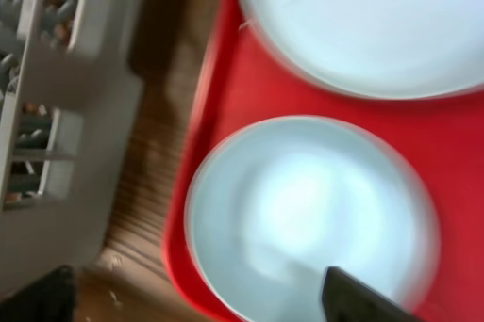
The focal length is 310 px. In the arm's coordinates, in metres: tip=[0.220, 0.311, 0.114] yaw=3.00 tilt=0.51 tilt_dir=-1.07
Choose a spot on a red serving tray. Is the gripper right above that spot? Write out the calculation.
Red serving tray: at (443, 132)
Spot straight below the gripper: (254, 216)
Offset right in the image ≈ 0.105 m
Offset up in the image ≈ 0.054 m
Image right, in the arm's axes = (cos(yaw), sin(yaw)) = (cos(3.00), sin(3.00)) = (-0.990, 0.141)
Image up, in the arm's axes = (-sin(yaw), cos(yaw)) = (-0.141, -0.990)
Move = offset right × image right + offset up × image up = 0.105 × (-0.990, 0.141) + 0.054 × (-0.141, -0.990) = (-0.112, -0.039) m
Target = tip + move = (0.220, 0.311) + (-0.112, -0.039) = (0.108, 0.272) m
Length of the move = √((-0.112)² + (-0.039)²) = 0.119 m
Lined up (within 0.02 m)? 0.119 ≥ 0.02, so no
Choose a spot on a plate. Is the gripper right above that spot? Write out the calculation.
Plate: at (308, 198)
Spot straight below the gripper: (254, 216)
Offset right in the image ≈ 0.033 m
Offset up in the image ≈ 0.014 m
Image right, in the arm's axes = (cos(yaw), sin(yaw)) = (cos(3.00), sin(3.00)) = (-0.990, 0.141)
Image up, in the arm's axes = (-sin(yaw), cos(yaw)) = (-0.141, -0.990)
Move = offset right × image right + offset up × image up = 0.033 × (-0.990, 0.141) + 0.014 × (-0.141, -0.990) = (-0.035, -0.009) m
Target = tip + move = (0.220, 0.311) + (-0.035, -0.009) = (0.185, 0.302) m
Length of the move = √((-0.035)² + (-0.009)²) = 0.036 m
Lined up (within 0.02 m)? 0.036 ≥ 0.02, so no
